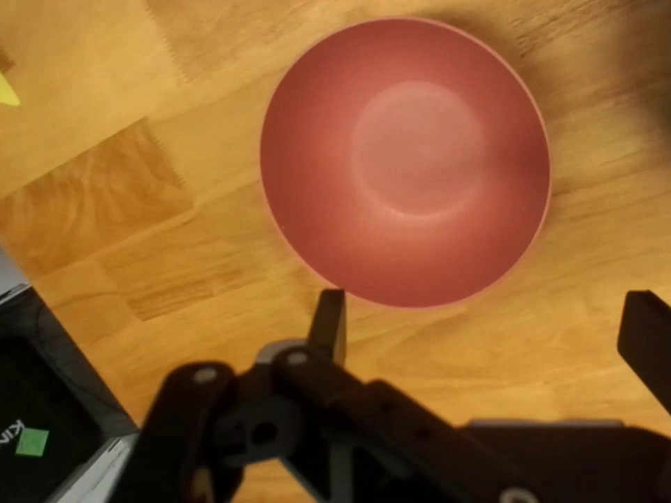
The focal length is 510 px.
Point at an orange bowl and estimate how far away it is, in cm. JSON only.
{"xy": [405, 154], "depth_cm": 36.4}
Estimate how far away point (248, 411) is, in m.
0.110
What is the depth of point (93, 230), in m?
0.470
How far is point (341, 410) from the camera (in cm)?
9.1
